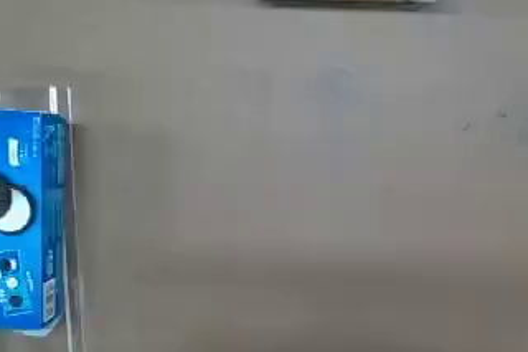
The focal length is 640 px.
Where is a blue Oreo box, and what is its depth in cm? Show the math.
Position in the image: (14, 147)
Opposite edges: (16, 111), (16, 329)
Size in pixels = 329 - 111 = 218 px
Real size: about 17.4 cm
Depth = focal length * real size / size in pixels = 640 * 17.4 / 218 = 51.1 cm
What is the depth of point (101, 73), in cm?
56.6
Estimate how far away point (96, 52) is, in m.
0.563
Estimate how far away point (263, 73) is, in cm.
56.8
